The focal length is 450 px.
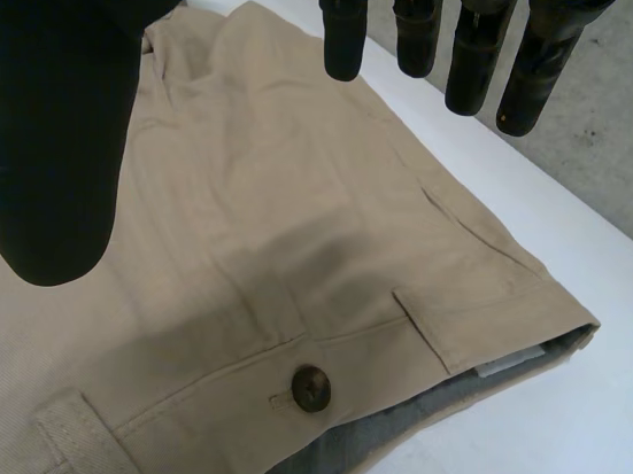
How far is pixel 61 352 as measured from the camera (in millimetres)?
152

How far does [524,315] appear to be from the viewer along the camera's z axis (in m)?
0.265

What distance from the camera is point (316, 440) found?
0.591 ft

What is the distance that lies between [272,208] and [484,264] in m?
0.150

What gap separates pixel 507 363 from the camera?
0.268m

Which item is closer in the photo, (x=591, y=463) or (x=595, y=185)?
(x=591, y=463)

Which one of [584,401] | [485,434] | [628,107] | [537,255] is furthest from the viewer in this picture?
[628,107]

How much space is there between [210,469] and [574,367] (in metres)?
0.264

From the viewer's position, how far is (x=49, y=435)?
0.133 metres

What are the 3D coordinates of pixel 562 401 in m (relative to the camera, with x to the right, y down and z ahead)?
(0.151, 0.101, 0.272)

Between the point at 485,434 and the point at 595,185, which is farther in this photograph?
the point at 595,185

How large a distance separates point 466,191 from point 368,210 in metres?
0.133

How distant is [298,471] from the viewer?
170mm

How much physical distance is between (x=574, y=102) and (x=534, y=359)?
0.469m

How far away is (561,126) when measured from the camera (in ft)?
2.044

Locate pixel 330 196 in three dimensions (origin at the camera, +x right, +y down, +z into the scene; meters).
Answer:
(0.009, -0.026, 0.295)

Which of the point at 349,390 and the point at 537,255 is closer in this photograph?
the point at 349,390

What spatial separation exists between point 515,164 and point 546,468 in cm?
46.3

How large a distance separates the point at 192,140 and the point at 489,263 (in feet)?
0.697

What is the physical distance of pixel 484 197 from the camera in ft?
1.537

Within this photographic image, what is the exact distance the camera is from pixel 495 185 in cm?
51.6

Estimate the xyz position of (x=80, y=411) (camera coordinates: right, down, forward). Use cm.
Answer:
(-7.3, 5.4, 14.1)

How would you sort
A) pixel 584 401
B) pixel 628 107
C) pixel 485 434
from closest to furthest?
pixel 485 434 → pixel 584 401 → pixel 628 107
